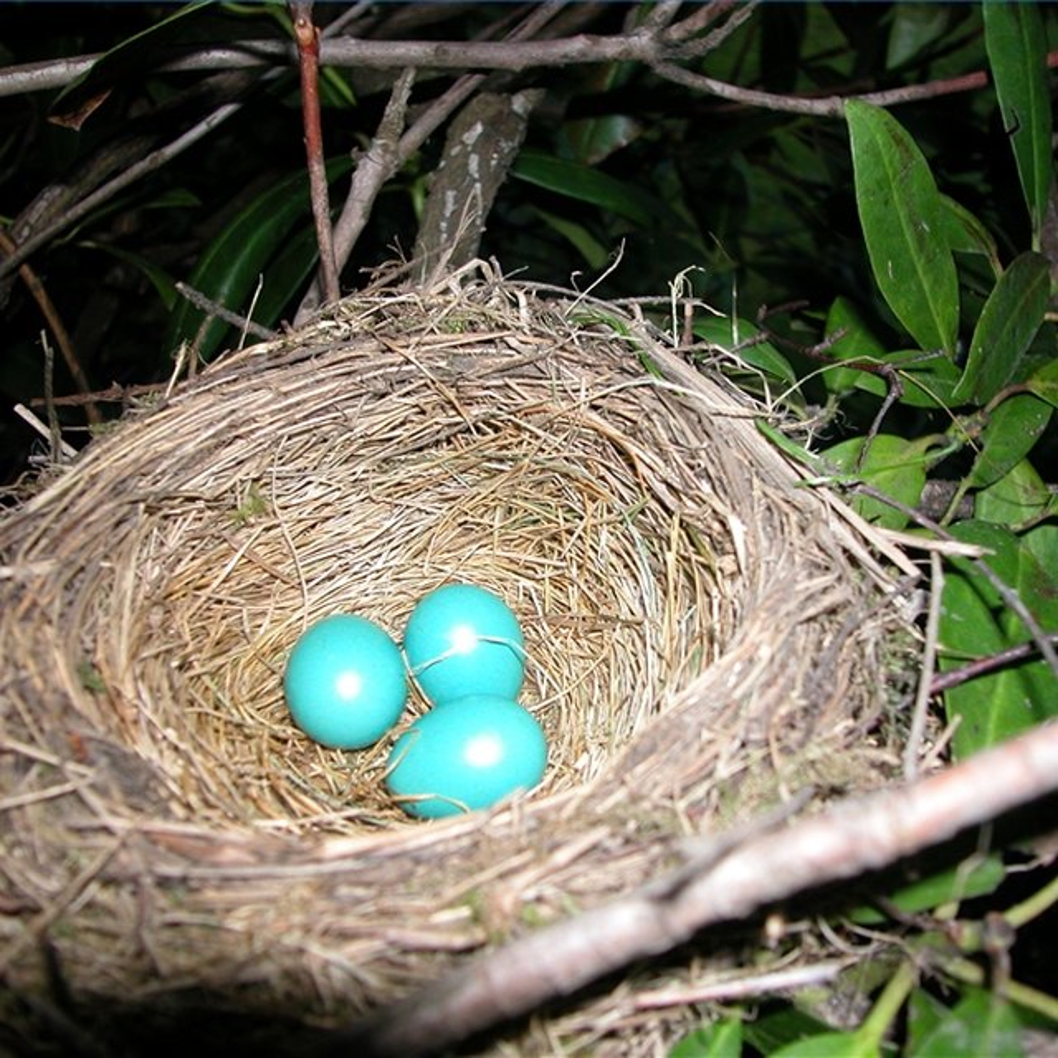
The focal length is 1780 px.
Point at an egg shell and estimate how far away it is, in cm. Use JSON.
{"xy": [467, 756], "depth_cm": 33.0}
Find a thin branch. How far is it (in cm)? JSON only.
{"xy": [926, 668], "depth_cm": 28.5}
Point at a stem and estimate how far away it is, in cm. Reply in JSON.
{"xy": [888, 1005], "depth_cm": 27.3}
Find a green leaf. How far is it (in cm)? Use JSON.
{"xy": [905, 228], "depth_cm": 33.2}
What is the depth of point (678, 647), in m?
0.326
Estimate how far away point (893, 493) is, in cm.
32.7
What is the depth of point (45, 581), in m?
0.303
